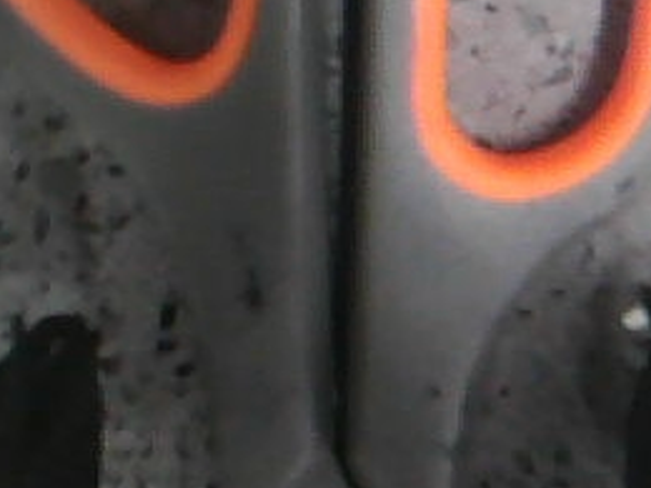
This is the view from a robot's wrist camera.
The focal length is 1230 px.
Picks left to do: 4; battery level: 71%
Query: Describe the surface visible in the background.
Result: It is a grey, speckled surface with dark flecks that looks like stone.
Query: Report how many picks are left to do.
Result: There are 4 picks left to do.
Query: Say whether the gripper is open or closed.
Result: The gripper looks open, with its dark fingers apart at the lower left and right edges.
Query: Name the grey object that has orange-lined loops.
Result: A pair of scissors.
Query: Distance of the spot at [554, 391] from the lens? Reply in plain English.
Result: Somewhere near 0.135 m.
